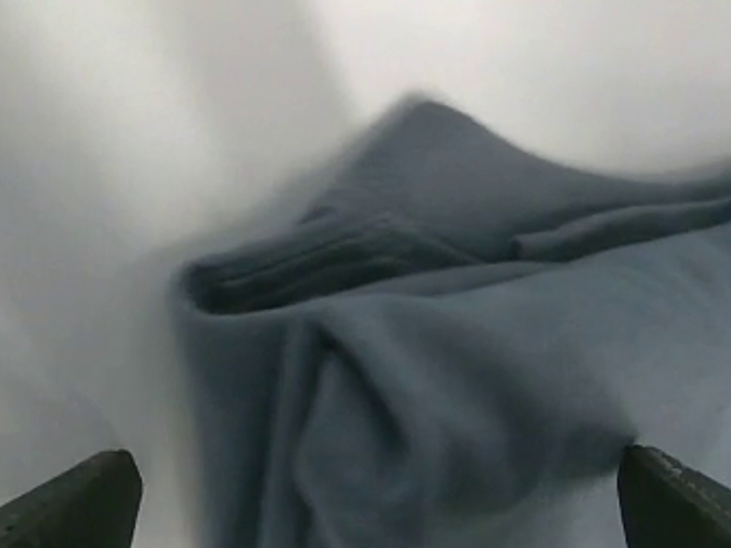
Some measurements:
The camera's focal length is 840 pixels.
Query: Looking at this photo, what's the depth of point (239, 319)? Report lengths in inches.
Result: Approx. 5.3 inches
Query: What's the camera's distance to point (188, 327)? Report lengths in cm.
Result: Approx. 14.0 centimeters
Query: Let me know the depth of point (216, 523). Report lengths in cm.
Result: Approx. 15.0 centimeters
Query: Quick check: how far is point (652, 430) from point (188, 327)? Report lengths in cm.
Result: Approx. 8.6 centimeters
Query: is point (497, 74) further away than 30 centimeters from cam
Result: No
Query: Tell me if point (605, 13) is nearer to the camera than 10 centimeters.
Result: No
